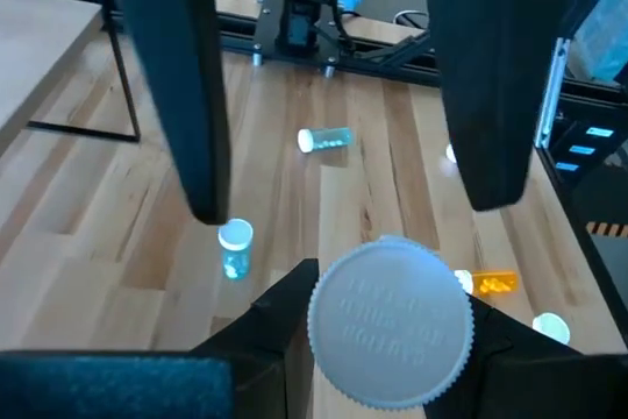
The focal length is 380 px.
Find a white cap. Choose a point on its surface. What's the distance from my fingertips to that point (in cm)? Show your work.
Where the fingertips would meet: pixel (365, 278), depth ≈ 11.0 cm
White cap: pixel (389, 312), depth ≈ 6.4 cm
Ahead = object depth − fingertip depth = 6.4 − 11.0 = -4.6 cm
Right of the fingertips ≈ 0.0 cm
Down from the fingertips ≈ -0.2 cm
Straight-line distance = √(ahead² + right² + down²) = √((-4.6)² + 0.0² + (-0.2)²) = 4.6 cm
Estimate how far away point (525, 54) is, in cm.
6.2
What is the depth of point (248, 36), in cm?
55.6
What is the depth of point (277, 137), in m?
0.463
